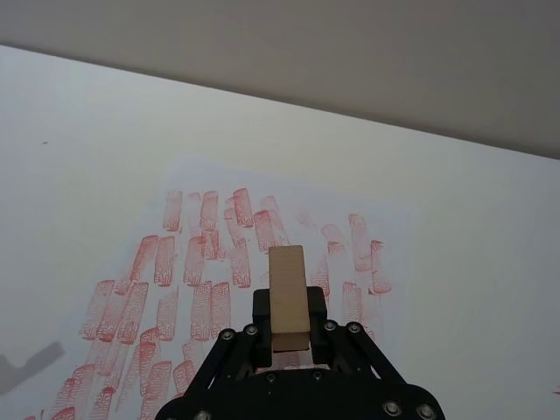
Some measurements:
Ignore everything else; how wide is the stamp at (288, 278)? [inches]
0.7 inches
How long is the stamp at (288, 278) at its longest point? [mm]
49 millimeters
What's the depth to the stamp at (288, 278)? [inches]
6.5 inches
